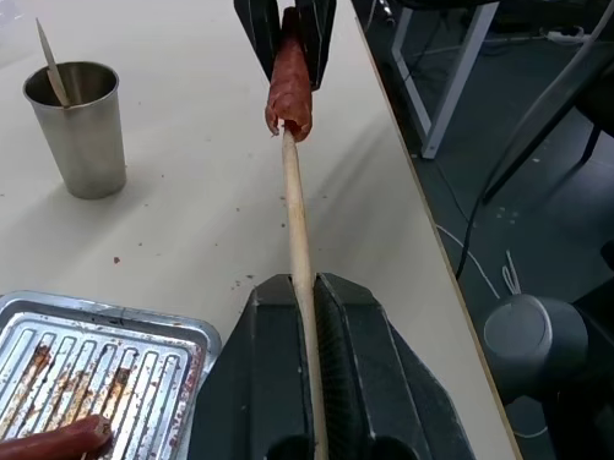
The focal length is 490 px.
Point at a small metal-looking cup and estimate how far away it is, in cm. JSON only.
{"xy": [82, 133], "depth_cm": 33.5}
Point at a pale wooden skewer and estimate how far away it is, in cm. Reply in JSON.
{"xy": [303, 278], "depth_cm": 9.6}
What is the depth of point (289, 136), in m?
0.157
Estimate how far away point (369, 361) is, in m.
0.067
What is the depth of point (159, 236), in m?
0.358
